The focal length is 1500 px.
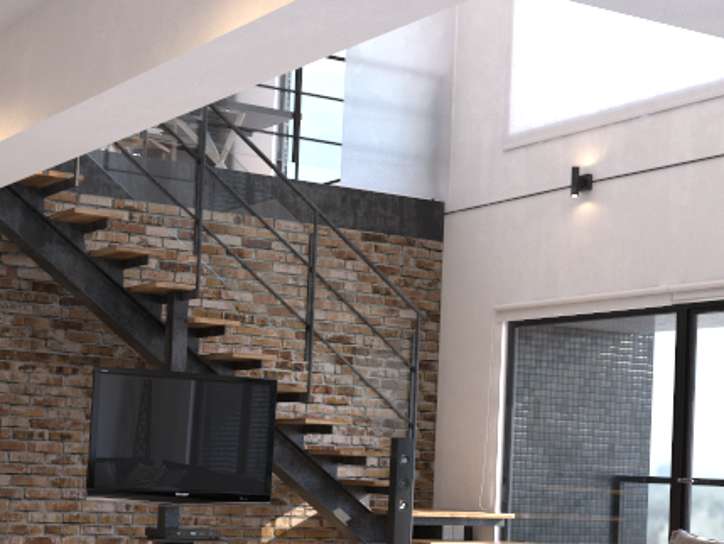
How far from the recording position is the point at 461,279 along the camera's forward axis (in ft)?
35.3

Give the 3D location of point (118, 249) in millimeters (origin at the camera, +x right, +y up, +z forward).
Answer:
(-1391, 133, 8551)

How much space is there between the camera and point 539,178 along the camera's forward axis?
10.2 m

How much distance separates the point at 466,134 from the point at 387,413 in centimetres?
244

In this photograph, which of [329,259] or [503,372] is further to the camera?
[503,372]

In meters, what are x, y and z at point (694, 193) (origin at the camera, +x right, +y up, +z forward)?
(1.92, 0.44, 9.03)

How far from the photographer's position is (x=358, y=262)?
10570mm

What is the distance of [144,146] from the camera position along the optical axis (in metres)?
8.63

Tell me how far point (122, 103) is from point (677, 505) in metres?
4.96

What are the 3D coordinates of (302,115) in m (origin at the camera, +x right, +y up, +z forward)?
(-0.42, 1.07, 10.53)

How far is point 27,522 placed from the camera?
9.01 m

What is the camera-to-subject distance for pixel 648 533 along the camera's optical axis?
9080 mm

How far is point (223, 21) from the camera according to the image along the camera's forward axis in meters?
4.37

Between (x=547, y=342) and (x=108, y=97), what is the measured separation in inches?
214

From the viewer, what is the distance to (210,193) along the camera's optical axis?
885 centimetres

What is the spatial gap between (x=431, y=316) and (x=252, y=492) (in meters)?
2.53

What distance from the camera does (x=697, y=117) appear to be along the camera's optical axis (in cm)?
909

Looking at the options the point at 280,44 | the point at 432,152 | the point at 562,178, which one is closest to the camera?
the point at 280,44

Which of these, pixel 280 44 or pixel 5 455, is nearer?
pixel 280 44

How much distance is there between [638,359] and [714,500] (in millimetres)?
1048

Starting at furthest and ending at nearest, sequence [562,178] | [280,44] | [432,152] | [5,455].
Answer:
[432,152]
[562,178]
[5,455]
[280,44]

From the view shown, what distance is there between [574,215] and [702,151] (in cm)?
110

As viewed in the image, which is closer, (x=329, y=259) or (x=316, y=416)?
(x=329, y=259)
